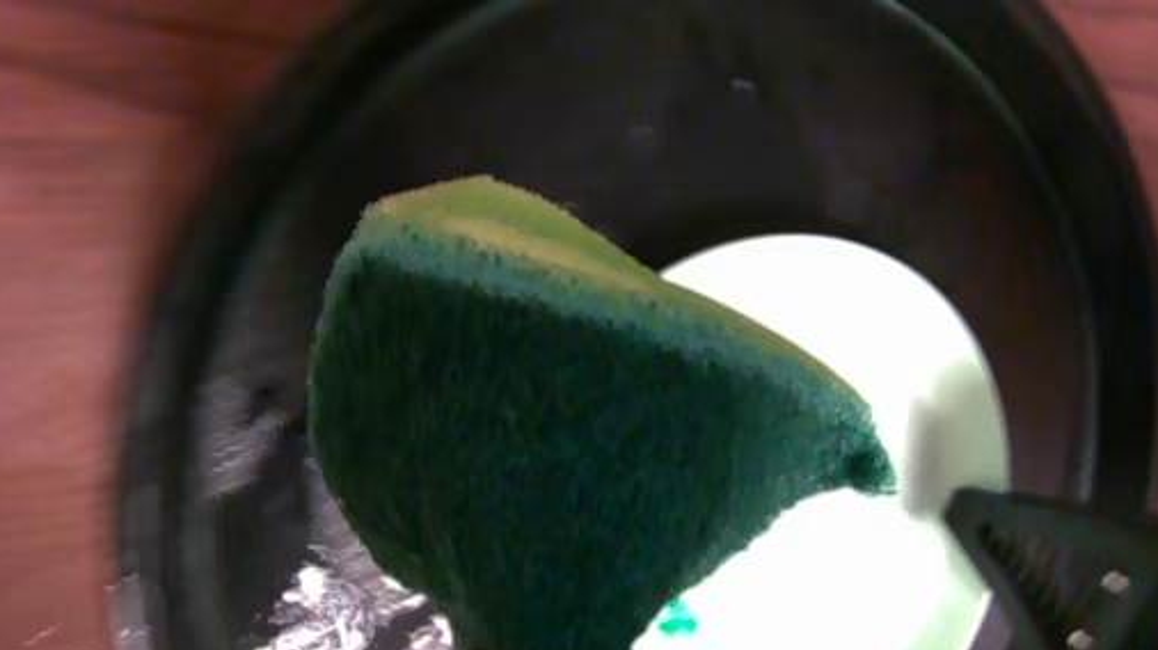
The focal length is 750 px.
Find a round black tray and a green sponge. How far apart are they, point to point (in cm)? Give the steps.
Round black tray: at (886, 124), depth ≈ 24.8 cm
Green sponge: at (575, 431), depth ≈ 7.6 cm
Offset across the image ≈ 14.8 cm
Depth offset = 24.8 - 7.6 = 17.2 cm
Straight-line distance = sqrt(offset across the image^2 + depth offset^2) = sqrt(14.8^2 + 17.2^2) = 22.7 cm
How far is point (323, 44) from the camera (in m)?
0.184
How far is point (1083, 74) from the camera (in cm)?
27.9
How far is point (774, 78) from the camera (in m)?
0.230
